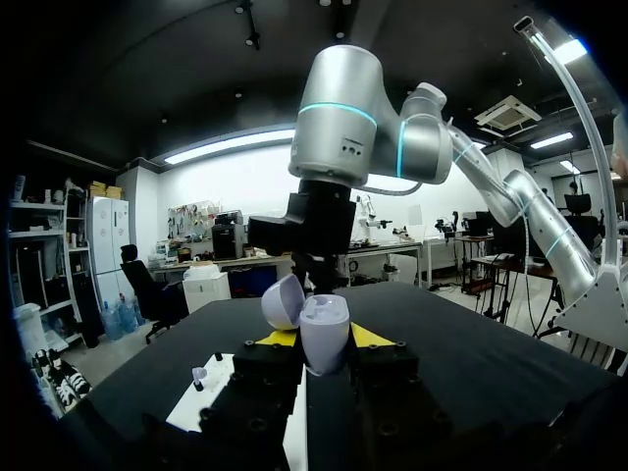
I'd like to know how much farther the point at [238, 154] is than the point at [207, 101] from where the camera is. In metres, please. Just the number. 0.86
is the point at [475, 194] nearer to camera compared to the open lavender case at [324, 327] no
Distance from the point at [207, 101] to the open lavender case at [324, 327]? In metres, please. Just the number. 3.54
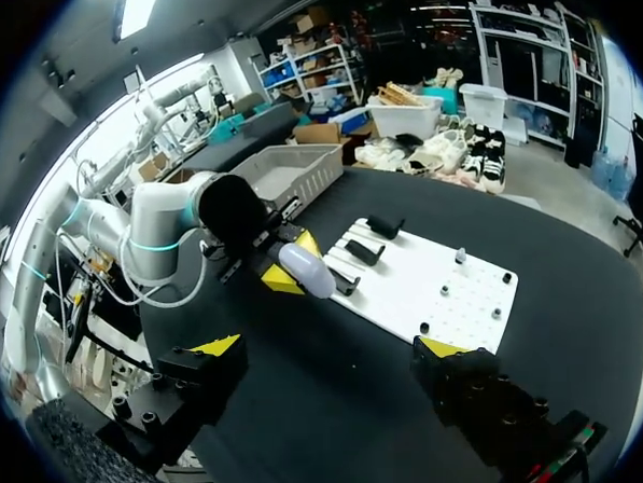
I'd like to know how much farther the basket at [288, 171] is than the case at [305, 267] from where the camera is. In metres, please. Just the number. 0.52
is the point at [509, 156] nearer to camera compared to the point at [388, 416] no
Distance from the basket at [288, 171] to the point at [191, 234]? In metres, please. Just the number. 0.38
